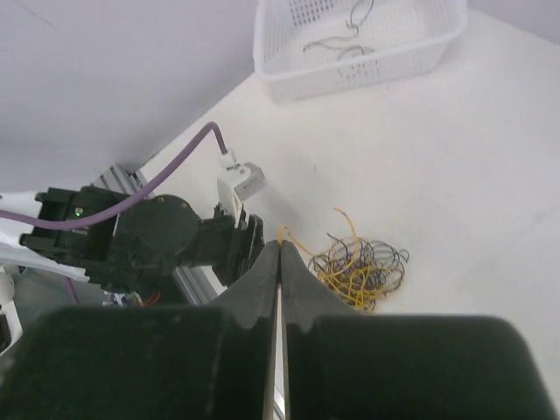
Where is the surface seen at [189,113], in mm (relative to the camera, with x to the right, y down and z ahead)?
(-223, -227, 814)

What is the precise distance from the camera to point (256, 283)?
0.314 feet

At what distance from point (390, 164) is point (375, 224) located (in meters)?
0.11

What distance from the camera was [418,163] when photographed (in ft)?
1.87

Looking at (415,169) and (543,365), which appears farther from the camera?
(415,169)

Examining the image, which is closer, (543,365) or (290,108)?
(543,365)

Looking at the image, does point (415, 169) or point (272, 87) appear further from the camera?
point (272, 87)

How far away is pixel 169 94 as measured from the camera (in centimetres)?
75.3

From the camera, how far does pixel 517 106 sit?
1.846ft

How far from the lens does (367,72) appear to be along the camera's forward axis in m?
0.60

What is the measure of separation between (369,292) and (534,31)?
1.781ft

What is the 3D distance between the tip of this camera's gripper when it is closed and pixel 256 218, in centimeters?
27.0

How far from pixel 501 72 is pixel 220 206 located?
0.54m

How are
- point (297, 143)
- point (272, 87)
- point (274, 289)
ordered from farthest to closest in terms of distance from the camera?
1. point (272, 87)
2. point (297, 143)
3. point (274, 289)

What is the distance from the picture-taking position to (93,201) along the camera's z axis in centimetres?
34.6

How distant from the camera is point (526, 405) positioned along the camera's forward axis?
28mm

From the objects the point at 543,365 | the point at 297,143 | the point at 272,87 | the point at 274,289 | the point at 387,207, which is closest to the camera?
the point at 274,289

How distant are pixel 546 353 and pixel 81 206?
0.57 meters

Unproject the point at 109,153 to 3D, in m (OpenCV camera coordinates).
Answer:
(-0.388, -0.122, 0.759)

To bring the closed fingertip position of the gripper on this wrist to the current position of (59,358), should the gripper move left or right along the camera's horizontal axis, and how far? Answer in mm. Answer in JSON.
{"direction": "left", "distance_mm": 19}

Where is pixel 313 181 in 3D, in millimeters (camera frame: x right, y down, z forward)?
(55, -48, 613)

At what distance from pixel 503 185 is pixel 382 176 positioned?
0.18 meters

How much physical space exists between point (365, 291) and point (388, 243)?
0.277ft

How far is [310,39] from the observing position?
0.74m

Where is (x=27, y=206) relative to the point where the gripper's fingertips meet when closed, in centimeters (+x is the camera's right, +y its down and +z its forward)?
(-25.2, -1.8, 18.3)

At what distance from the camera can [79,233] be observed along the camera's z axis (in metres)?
0.33

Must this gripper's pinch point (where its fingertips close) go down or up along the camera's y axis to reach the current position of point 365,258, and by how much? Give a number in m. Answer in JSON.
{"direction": "down", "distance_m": 0.061}
